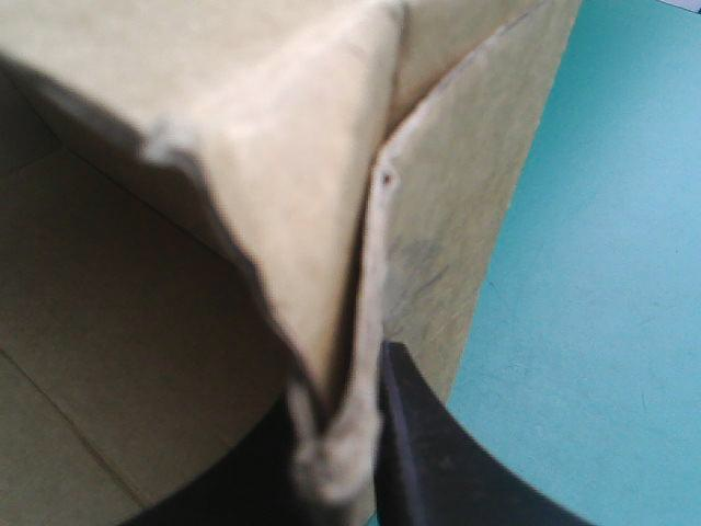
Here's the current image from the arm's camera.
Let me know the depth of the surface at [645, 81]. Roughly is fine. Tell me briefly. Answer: Depth: 380 mm.
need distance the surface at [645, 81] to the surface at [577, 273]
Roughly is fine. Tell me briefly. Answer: That's roughly 187 mm.
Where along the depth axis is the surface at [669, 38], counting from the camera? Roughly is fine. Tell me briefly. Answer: 414 mm, roughly.
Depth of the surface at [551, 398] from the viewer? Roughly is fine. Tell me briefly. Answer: Estimated at 234 mm.
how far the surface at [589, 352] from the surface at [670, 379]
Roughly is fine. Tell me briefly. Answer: roughly 34 mm
